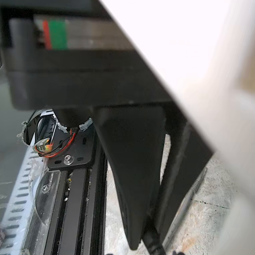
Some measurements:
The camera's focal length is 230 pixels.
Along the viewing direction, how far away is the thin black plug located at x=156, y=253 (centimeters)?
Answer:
About 9.9 cm.
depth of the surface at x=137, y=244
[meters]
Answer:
About 0.109 m.
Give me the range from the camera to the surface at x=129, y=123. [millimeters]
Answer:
About 69 mm.
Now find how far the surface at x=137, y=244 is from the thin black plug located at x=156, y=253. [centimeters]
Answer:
About 1.3 cm.
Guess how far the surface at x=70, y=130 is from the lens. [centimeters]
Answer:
About 39.2 cm.
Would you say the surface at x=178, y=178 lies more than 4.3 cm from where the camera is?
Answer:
Yep.
